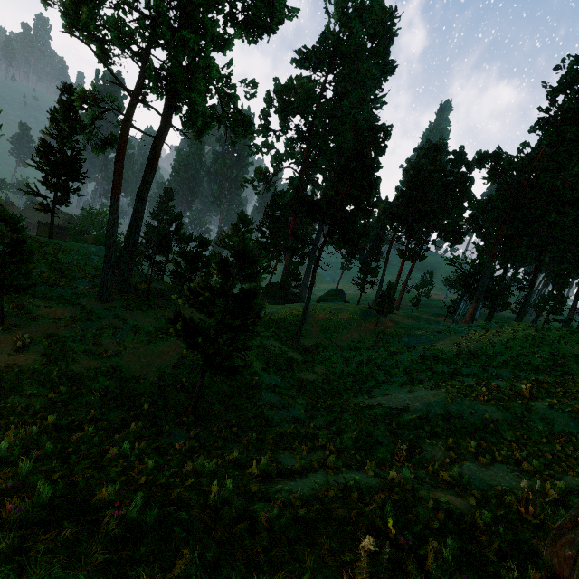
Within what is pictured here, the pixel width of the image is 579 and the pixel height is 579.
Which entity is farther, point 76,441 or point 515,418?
point 515,418

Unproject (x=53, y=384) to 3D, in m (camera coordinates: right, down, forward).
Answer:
(-10.07, 4.04, 12.37)

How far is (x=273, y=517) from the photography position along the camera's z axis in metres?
4.45

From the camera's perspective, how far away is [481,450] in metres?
10.9

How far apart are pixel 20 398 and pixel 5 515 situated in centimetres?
999

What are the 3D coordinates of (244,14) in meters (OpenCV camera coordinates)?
(-3.57, -21.86, 23.05)

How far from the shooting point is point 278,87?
1764 inches

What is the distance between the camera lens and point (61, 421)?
30.9 ft

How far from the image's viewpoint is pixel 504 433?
12.5 metres

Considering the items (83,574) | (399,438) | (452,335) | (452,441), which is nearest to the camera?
(83,574)

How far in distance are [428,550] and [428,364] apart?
67.7ft

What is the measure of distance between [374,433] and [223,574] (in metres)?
11.3

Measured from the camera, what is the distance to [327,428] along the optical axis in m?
14.1

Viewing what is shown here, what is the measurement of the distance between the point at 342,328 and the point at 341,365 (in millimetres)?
11769

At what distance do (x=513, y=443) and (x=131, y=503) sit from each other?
13817mm

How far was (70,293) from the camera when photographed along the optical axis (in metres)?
22.0

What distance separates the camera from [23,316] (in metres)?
16.7

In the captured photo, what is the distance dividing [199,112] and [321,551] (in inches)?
933

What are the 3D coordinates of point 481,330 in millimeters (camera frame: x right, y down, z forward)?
(19579, 4192, 29484)

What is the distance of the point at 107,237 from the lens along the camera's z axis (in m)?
20.6

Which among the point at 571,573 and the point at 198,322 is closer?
the point at 571,573

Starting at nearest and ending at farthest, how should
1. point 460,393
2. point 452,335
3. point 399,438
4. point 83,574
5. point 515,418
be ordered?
point 83,574, point 399,438, point 515,418, point 460,393, point 452,335

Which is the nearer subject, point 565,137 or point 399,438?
point 399,438
